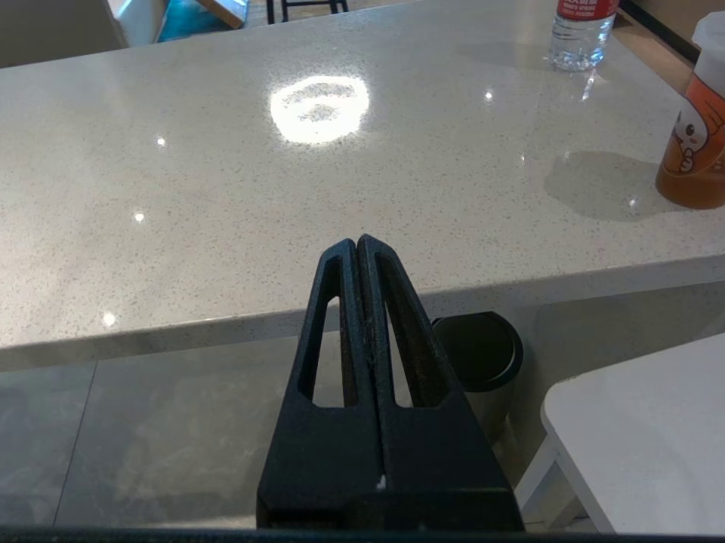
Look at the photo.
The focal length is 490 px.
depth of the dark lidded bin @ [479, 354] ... 94 cm
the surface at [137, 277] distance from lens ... 42 cm
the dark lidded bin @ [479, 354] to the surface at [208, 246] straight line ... 64 cm
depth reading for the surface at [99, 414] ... 118 cm
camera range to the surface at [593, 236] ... 44 cm
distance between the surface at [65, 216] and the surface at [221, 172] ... 17 cm
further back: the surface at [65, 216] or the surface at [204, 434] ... the surface at [204, 434]
